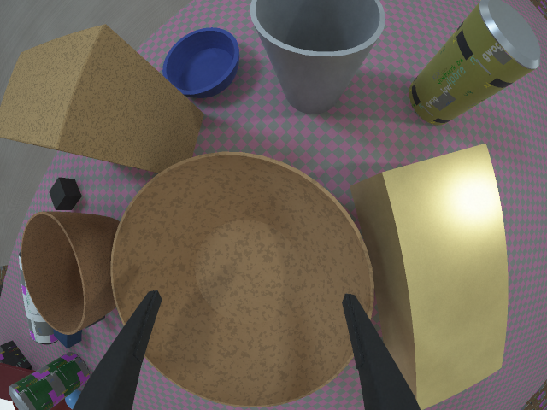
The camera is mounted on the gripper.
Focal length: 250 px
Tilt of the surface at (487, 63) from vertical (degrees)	0
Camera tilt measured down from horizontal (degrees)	84
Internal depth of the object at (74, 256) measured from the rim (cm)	8.1
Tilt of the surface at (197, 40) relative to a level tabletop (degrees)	76
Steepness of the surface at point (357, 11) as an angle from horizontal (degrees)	84
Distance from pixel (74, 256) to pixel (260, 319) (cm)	22.9
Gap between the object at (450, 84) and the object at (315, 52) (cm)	5.7
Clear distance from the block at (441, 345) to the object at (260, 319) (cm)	1.4
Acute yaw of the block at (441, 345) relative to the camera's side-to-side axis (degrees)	74
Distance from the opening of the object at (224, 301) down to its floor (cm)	6.8
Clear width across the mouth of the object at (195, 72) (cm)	7.0
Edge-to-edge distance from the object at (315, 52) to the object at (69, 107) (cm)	6.8
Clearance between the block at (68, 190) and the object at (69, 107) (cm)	6.0
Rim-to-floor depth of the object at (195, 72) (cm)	2.3
